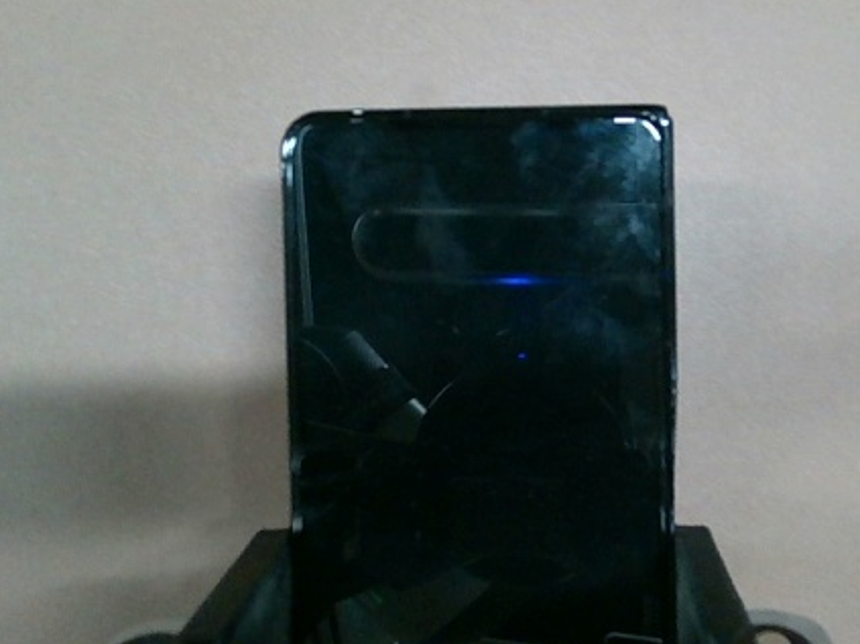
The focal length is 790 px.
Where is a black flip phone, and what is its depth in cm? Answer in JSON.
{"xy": [480, 254], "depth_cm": 13.8}
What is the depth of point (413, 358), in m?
0.139
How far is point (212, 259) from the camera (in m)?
0.180
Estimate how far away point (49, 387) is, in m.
0.172
